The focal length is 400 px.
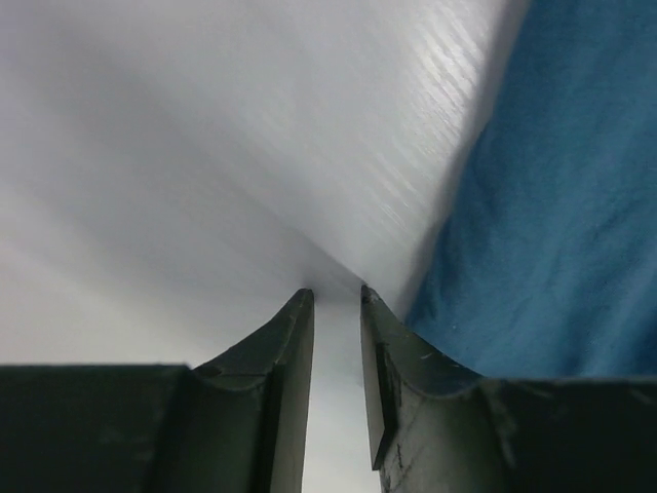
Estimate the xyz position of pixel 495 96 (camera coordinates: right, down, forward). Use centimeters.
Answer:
(4.2, -3.9, 10.4)

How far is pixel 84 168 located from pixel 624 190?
160 mm

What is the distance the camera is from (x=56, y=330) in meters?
0.166

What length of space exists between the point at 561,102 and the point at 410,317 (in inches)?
3.35

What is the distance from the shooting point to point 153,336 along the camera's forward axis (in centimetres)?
16.4

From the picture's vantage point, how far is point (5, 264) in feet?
0.479

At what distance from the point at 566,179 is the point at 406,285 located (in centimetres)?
6.0

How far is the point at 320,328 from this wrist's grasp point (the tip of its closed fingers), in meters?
0.016

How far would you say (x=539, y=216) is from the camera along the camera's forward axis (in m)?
0.120

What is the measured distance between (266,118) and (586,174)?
9.1 cm

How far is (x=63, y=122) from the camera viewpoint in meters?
0.114

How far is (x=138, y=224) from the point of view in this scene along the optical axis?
0.133 metres

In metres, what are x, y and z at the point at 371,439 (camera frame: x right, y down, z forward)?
(0.010, 0.052, 0.108)

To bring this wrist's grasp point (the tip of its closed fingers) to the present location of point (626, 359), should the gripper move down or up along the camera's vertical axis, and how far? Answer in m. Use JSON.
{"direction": "down", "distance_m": 0.025}

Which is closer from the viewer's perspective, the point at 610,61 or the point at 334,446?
the point at 610,61

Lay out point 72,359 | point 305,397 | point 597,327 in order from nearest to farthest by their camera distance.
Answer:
point 305,397
point 597,327
point 72,359

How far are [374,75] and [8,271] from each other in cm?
14.9

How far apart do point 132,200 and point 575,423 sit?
5.14 inches

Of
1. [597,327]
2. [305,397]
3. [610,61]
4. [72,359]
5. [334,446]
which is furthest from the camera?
[334,446]

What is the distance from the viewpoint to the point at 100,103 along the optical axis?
4.33 inches

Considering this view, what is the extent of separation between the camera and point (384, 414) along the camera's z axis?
0.252 feet

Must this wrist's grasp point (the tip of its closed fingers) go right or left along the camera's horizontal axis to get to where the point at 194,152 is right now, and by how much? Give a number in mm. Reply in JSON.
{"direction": "left", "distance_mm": 42}

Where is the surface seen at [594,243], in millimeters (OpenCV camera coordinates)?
(83, -1, 126)

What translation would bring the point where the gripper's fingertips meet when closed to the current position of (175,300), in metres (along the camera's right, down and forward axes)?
(-0.061, 0.001, 0.003)

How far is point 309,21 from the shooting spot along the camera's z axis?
3.78 inches

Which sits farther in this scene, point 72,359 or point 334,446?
point 334,446

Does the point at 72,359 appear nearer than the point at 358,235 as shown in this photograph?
No
